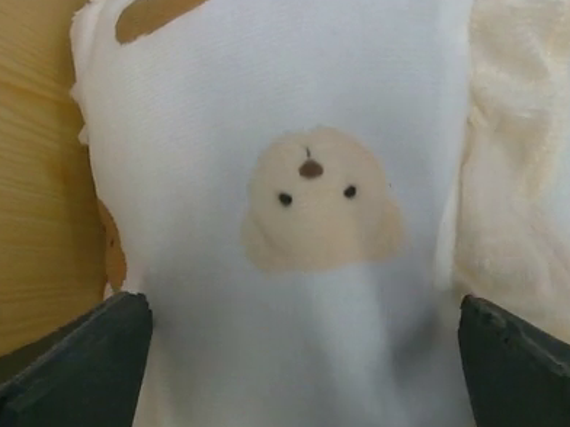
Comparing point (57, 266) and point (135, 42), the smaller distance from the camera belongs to point (135, 42).
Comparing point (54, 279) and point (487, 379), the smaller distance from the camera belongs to point (487, 379).
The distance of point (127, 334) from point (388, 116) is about 8.0 cm.
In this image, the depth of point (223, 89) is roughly 14.6 cm.
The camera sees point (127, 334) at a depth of 13.2 cm.
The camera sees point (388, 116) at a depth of 13.9 cm.
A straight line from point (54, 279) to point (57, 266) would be 0.5 cm long.
